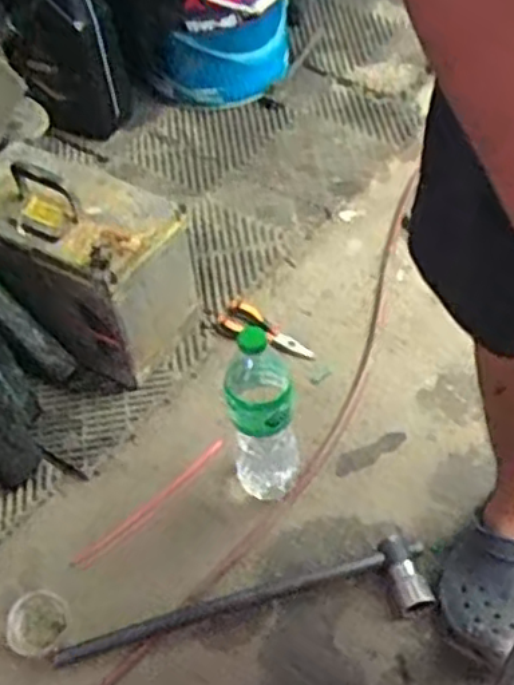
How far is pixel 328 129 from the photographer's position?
1.49m

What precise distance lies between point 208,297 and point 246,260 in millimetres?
103

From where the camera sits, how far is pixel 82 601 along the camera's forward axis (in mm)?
945

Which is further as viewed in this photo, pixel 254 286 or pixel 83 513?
pixel 254 286

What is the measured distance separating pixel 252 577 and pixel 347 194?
67.5 cm

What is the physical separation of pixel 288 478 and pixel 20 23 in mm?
821

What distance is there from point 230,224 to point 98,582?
1.991ft

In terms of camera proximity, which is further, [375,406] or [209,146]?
[209,146]

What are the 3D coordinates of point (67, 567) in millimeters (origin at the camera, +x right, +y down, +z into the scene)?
(-228, 270, 974)

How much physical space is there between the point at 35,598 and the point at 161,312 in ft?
1.34

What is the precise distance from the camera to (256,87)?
1.53 metres

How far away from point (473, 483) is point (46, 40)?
0.94 metres

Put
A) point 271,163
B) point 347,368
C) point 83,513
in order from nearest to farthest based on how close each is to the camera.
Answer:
1. point 83,513
2. point 347,368
3. point 271,163

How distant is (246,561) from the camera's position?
0.99 meters

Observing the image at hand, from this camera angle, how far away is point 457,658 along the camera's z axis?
0.88 metres

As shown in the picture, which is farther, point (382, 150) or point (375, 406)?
point (382, 150)

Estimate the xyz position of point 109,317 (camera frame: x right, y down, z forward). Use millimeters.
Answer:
(-181, -25, 1053)

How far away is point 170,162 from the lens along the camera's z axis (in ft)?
4.73

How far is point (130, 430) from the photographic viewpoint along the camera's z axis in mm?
1120

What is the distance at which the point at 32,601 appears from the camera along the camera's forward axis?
92.8 cm

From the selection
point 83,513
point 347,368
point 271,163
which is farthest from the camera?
point 271,163

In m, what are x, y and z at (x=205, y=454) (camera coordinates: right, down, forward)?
(-0.068, 0.149, 1.096)

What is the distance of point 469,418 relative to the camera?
110.3 cm
